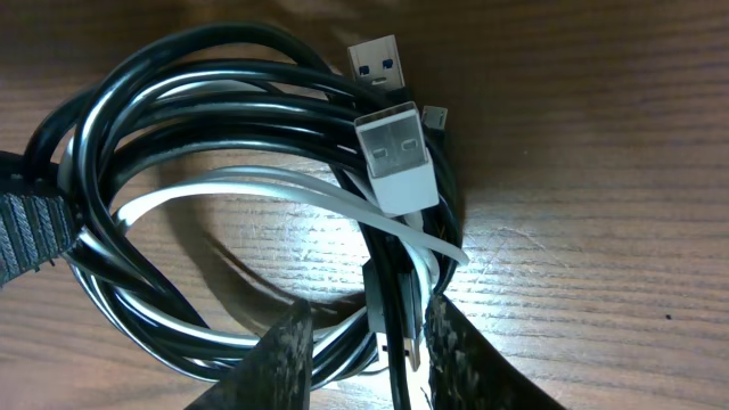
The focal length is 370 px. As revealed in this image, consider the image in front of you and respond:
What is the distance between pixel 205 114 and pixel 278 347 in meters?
0.06

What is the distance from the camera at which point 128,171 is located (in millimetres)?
96

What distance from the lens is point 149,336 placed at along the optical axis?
12.0 cm

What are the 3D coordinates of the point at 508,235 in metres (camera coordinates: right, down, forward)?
(0.045, 0.010, 0.114)

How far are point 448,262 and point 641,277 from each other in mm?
60

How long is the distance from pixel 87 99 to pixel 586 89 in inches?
4.89

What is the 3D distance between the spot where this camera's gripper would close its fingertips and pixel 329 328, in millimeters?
34

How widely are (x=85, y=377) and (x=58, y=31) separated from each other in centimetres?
16.0

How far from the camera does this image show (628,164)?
0.328 ft

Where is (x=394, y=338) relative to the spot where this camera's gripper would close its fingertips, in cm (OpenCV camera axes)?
(1.0, 0.4, 1.0)

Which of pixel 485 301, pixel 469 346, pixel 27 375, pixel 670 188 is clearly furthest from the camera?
pixel 27 375

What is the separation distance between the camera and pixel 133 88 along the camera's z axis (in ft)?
0.28

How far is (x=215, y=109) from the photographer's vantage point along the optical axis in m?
0.09

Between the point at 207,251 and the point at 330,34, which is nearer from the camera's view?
the point at 330,34

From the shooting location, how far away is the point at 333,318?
0.14 m

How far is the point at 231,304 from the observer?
146mm

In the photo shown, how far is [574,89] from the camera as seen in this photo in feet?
0.32

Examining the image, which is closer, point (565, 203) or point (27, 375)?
point (565, 203)

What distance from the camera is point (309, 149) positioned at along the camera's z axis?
0.302ft

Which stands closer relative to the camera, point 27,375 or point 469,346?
point 469,346

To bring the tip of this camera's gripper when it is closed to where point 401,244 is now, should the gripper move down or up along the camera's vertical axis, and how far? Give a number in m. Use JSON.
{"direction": "up", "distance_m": 0.024}

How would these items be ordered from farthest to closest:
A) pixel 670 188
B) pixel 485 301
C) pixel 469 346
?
pixel 485 301 > pixel 670 188 > pixel 469 346

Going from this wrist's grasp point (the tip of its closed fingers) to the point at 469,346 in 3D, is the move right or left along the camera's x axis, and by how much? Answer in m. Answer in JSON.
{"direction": "right", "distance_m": 0.021}

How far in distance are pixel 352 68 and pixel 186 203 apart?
0.08 meters

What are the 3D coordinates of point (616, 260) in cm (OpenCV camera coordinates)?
(7.6, 1.7, 10.9)

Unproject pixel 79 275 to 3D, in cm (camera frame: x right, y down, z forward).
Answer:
(-8.0, 2.0, 10.3)
